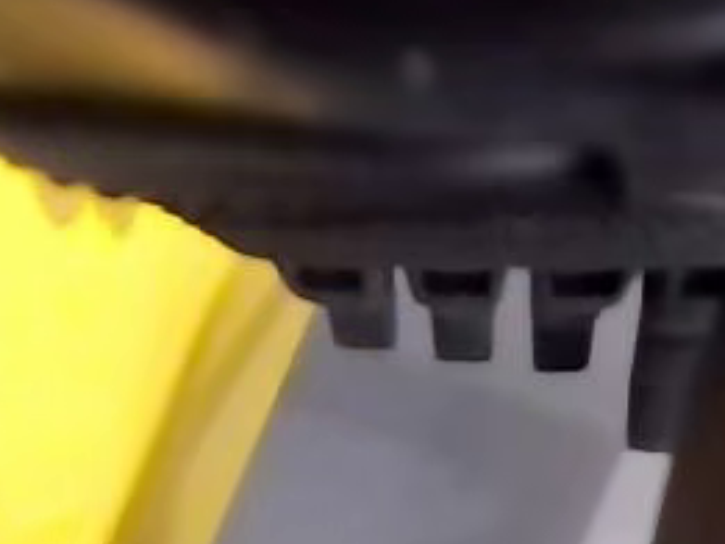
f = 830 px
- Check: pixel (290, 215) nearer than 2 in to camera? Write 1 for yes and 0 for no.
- 0
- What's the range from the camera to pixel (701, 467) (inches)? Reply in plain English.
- In this image, the depth of pixel (701, 467) is roughly 2.2 in.
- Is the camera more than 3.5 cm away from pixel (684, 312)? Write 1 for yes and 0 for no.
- 1
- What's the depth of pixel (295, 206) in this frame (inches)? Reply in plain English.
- Pixel (295, 206) lies at roughly 2.6 in from the camera.
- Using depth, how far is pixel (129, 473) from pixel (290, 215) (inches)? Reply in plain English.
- Measured point to point, pixel (129, 473) and pixel (290, 215) are 11.8 in apart.
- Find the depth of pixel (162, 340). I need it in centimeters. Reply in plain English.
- Pixel (162, 340) appears at a camera distance of 33.2 cm.
